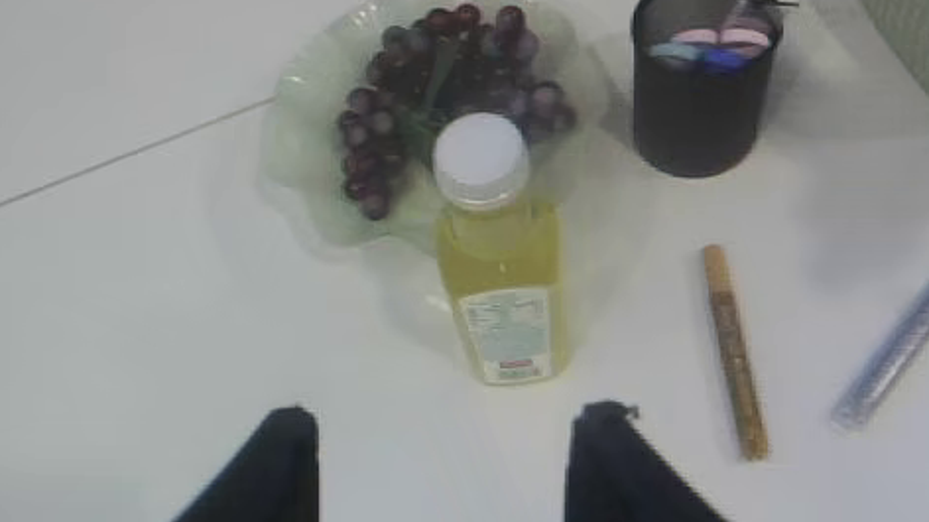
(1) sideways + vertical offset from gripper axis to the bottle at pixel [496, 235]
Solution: 29 mm right, then 91 mm down
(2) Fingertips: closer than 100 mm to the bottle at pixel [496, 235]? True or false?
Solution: false
